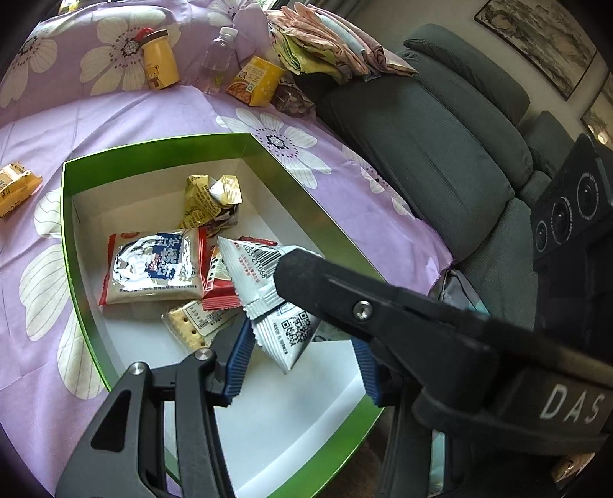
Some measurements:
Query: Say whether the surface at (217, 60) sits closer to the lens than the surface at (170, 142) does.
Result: No
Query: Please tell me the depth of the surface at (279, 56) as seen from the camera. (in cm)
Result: 46 centimetres
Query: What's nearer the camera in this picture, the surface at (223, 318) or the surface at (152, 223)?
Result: The surface at (223, 318)
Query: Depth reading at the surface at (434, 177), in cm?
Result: 55 centimetres
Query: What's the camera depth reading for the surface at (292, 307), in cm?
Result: 10 centimetres
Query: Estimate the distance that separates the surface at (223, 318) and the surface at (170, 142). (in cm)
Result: 16 centimetres
